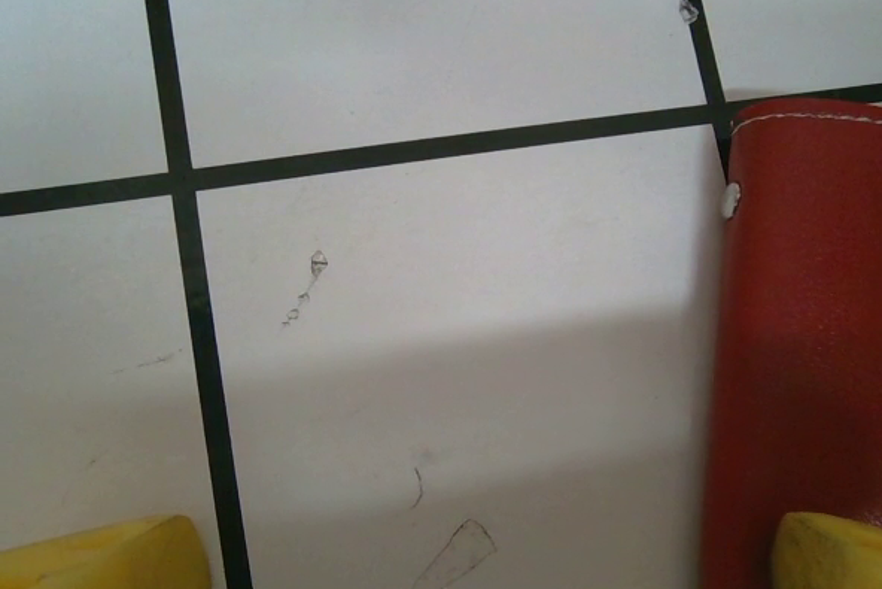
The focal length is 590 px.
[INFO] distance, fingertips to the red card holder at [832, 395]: 0.062 m.
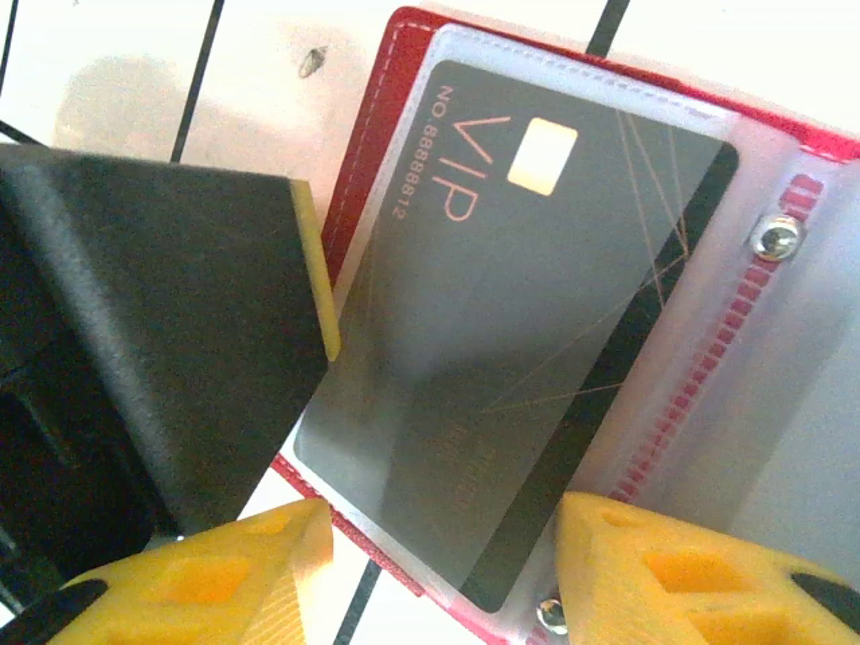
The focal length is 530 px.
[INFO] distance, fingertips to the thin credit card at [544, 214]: 0.057 m.
